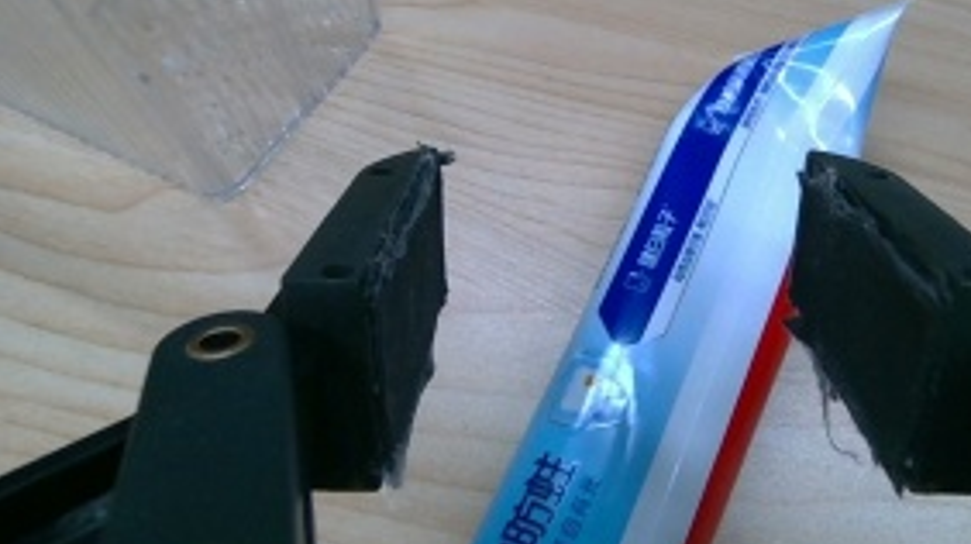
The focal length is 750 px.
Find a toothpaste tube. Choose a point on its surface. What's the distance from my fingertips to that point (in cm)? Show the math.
Where the fingertips would meet: at (619, 225), depth: about 11.2 cm
Toothpaste tube: at (604, 514), depth: about 12.4 cm
Forward = object depth - fingertip depth = 12.4 - 11.2 = 1.2 cm
Right of the fingertips: about -0.1 cm
Down from the fingertips: about 4.9 cm
Straight-line distance = sqrt(forward^2 + right^2 + down^2) = sqrt(1.2^2 + (-0.1)^2 + 4.9^2) = 5.0 cm
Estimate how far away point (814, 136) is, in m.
0.167
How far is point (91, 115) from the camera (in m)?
0.191
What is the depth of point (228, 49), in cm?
17.9
